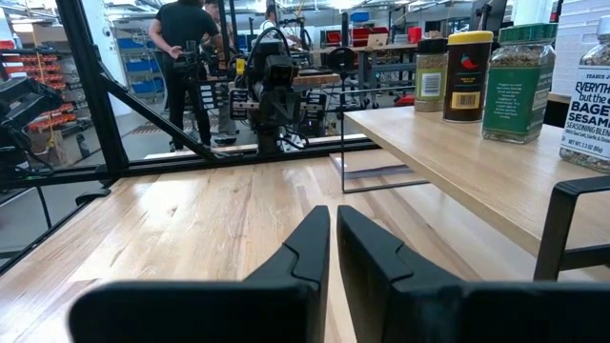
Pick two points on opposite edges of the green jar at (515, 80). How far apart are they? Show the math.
Actual size ≈ 5.9 cm
Endpoints: (489, 77), (550, 85)
Apparent size = sqrt((550 - 489)^2 + (85 - 77)^2) = 62 px
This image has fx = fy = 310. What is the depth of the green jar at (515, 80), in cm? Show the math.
Depth = focal length * actual size / apparent size = 310 * 5.9 / 62 = 29.5 cm
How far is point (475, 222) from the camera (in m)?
0.448
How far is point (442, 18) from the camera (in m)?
4.830
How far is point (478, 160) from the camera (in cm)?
25.9
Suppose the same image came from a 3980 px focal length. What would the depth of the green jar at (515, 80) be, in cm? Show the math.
Depth = focal length * actual size / apparent size = 3980 * 5.9 / 62 = 378.7 cm
